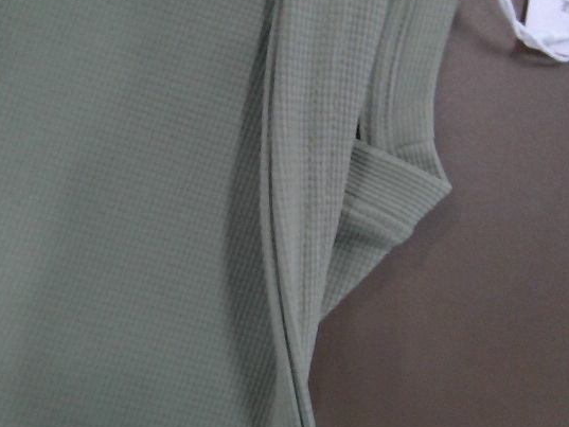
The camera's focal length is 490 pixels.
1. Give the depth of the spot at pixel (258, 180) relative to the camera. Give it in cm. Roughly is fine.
16
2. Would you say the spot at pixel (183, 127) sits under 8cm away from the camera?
no
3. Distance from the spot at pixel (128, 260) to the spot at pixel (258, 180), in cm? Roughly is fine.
5
